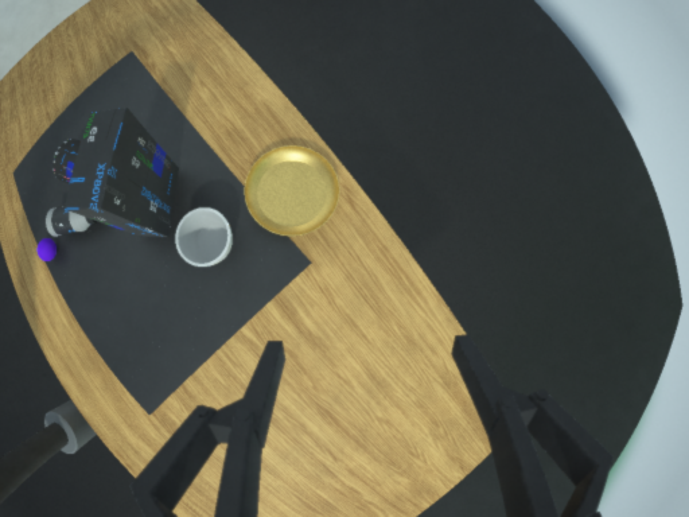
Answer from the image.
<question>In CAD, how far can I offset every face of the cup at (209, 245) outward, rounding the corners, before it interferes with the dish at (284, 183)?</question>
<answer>approximately 3.5 cm</answer>
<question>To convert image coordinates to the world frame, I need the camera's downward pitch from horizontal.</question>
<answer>approximately 78°</answer>
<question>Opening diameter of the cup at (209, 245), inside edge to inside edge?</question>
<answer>approximately 6.9 cm</answer>
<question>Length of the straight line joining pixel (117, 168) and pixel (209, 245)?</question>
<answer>approximately 18.7 cm</answer>
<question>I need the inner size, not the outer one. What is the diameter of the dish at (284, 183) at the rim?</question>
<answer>approximately 13.5 cm</answer>
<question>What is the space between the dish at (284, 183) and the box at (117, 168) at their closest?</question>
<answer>approximately 11.7 cm</answer>
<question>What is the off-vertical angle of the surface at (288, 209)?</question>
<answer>approximately 90°</answer>
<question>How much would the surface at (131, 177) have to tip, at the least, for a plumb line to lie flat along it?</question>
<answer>approximately 0°</answer>
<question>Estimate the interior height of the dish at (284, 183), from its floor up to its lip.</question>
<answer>approximately 1.9 cm</answer>
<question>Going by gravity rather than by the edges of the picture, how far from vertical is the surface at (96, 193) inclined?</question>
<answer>approximately 89°</answer>
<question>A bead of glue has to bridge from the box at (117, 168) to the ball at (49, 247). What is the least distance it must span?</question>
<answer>approximately 18.0 cm</answer>
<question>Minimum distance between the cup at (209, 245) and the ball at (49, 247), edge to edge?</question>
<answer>approximately 26.9 cm</answer>
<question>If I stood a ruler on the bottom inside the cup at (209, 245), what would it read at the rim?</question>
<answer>approximately 5.5 cm</answer>
